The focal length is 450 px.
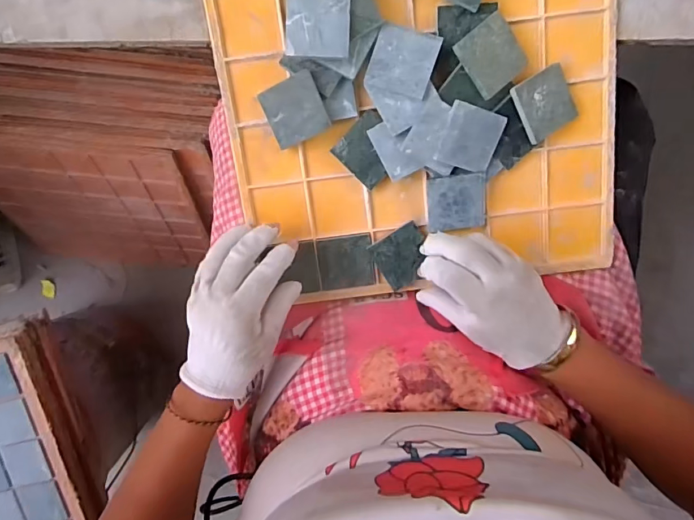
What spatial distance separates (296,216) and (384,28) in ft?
0.56

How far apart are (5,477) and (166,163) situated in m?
0.41

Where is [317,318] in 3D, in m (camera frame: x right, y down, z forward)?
(-0.027, 0.055, 0.423)

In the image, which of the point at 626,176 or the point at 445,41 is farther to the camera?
the point at 626,176

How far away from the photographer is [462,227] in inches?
15.58

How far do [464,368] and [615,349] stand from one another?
0.17 m

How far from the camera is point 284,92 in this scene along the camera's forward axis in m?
0.37

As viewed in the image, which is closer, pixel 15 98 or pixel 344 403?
pixel 344 403

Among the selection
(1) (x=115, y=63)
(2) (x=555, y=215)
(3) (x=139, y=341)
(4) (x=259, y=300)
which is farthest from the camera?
(3) (x=139, y=341)

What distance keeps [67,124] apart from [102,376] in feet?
1.22

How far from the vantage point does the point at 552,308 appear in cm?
36.6

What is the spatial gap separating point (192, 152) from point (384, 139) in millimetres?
314

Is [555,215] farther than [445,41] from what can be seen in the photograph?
Yes

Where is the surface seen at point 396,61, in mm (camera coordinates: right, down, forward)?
(38, -155, 355)

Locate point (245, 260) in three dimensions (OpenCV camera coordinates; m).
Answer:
(-0.081, 0.001, 0.363)

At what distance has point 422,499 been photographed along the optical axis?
247 mm

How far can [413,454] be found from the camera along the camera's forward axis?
30.3 centimetres

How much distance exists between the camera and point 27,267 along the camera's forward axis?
89.5cm

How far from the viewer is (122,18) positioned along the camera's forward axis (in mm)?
373

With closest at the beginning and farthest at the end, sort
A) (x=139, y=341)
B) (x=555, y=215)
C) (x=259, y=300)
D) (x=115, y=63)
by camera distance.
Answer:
(x=259, y=300), (x=555, y=215), (x=115, y=63), (x=139, y=341)

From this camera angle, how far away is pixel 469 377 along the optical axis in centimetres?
36.4

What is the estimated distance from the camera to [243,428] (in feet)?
1.43

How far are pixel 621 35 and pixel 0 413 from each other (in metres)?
0.71
